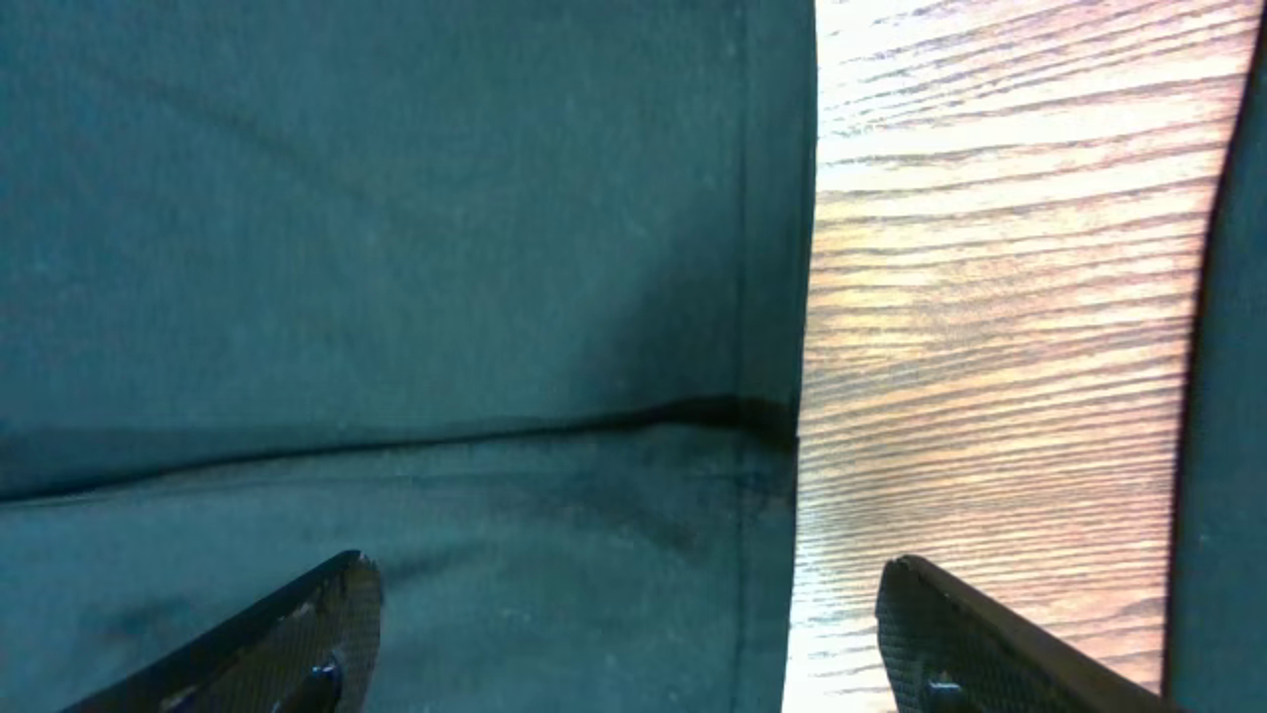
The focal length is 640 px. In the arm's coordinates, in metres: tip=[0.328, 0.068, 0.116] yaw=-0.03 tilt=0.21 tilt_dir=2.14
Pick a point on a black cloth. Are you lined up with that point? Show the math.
Black cloth: pixel (406, 234)
Spot straight below the gripper: (673, 371)
Error right in the picture ≈ -0.084 m
Error up in the picture ≈ 0.042 m
Picture right, in the arm's axes = (cos(yaw), sin(yaw)) = (cos(-0.03), sin(-0.03)) = (1.000, -0.030)
Picture up, in the arm's axes = (-sin(yaw), cos(yaw)) = (0.030, 1.000)
Move = error right × picture right + error up × picture up = -0.084 × (1.000, -0.030) + 0.042 × (0.030, 1.000) = (-0.083, 0.045) m
New position = tip + move = (0.328, 0.068) + (-0.083, 0.045) = (0.245, 0.113) m
Length of the move = √((-0.083)² + 0.045²) = 0.094 m
Lined up (within 0.02 m)? 0.094 ≥ 0.02, so no
